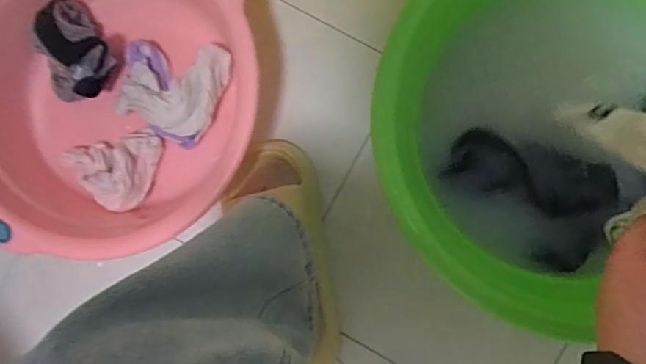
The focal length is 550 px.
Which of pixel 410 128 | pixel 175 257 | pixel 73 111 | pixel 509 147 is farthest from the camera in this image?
pixel 73 111

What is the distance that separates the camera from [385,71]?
48.5cm

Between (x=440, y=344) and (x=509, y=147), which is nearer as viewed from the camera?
(x=509, y=147)

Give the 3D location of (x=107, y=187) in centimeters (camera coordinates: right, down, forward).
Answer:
(-23.9, 0.6, 61.3)

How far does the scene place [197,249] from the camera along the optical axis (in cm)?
34.6

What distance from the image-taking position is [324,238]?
24.69 inches

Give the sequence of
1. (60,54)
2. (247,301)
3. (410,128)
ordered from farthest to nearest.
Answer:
(60,54) → (410,128) → (247,301)

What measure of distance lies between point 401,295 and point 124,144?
35.6cm

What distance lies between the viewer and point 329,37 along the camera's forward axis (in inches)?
25.36

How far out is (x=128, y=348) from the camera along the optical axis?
8.31 inches

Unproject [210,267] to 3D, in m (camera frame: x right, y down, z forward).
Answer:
(-0.073, 0.056, 0.359)

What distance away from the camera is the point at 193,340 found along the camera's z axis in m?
0.246

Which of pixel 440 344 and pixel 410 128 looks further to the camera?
pixel 440 344

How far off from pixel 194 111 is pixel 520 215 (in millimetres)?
356

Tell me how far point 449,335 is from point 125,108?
448 mm

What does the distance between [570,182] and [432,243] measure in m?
0.174

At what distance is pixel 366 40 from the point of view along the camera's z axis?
0.645m

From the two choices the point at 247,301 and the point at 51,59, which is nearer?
the point at 247,301

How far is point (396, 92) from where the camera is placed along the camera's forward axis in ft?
1.610

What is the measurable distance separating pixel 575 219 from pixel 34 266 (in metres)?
0.585

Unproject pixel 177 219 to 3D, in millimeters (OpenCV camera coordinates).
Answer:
(-148, 38, 563)

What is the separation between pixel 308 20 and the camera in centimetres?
63.9

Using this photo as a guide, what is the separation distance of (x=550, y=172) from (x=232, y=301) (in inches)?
13.83
